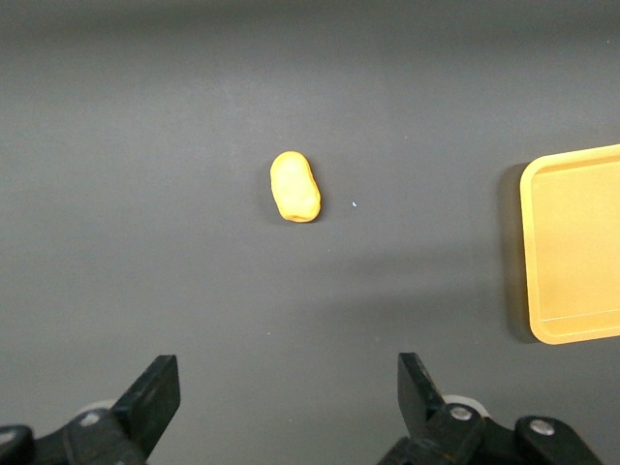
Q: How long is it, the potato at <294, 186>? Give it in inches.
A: About 3.7 in.
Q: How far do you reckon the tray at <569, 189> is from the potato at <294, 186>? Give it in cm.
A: About 37.8 cm.
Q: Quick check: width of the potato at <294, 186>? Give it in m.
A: About 0.055 m.
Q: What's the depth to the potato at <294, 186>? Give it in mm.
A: About 482 mm.
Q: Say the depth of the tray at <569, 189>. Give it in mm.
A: About 512 mm.
